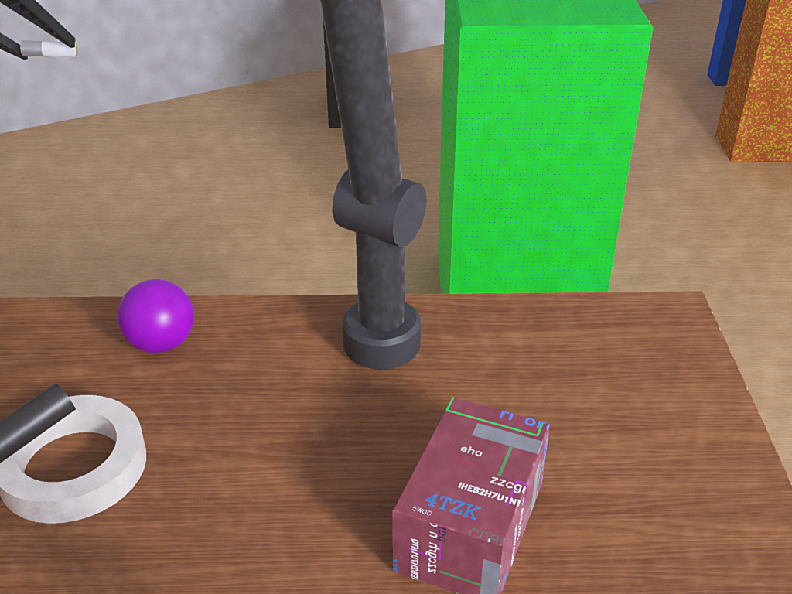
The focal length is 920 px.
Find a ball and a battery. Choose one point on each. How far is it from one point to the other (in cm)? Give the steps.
Ball: at (155, 315), depth ≈ 80.3 cm
Battery: at (47, 49), depth ≈ 87.3 cm
Offset in the image plane ≈ 27.9 cm
Depth offset = 87.3 - 80.3 = 7.0 cm
Distance = √(offset in the image plane² + depth offset²) = √(27.9² + 7.0²) = 28.8 cm
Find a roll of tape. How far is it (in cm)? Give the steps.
Location: (89, 486)
Edge pixels: (23, 517), (132, 411)
Span in pixels = √((132 - 23)² + (517 - 411)²) = 152 px
True span ≈ 11.3 cm
Distance = focal length · true span / span in pixels = 920 · 11.3 / 152 = 68.4 cm
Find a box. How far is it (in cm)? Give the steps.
Location: (469, 499)
Edge pixels: (434, 584), (499, 410)
Span in pixels = √((499 - 434)² + (584 - 410)²) = 186 px
True span ≈ 13.4 cm
Distance = focal length · true span / span in pixels = 920 · 13.4 / 186 = 66.3 cm
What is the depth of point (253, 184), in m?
2.66
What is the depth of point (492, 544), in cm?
59.4
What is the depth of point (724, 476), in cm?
72.5
